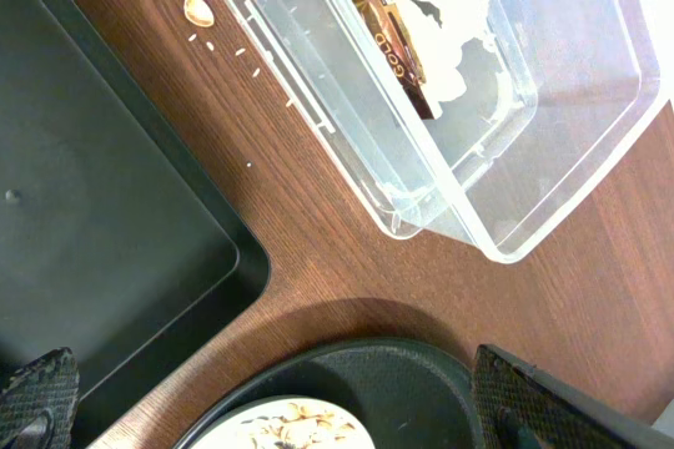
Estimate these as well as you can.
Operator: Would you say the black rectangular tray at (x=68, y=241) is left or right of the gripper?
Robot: left
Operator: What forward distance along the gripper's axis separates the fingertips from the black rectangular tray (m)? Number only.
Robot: 0.147
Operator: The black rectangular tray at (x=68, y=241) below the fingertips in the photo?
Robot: no
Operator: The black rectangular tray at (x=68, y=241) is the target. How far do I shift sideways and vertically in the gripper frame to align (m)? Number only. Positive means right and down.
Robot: -0.129, 0.045
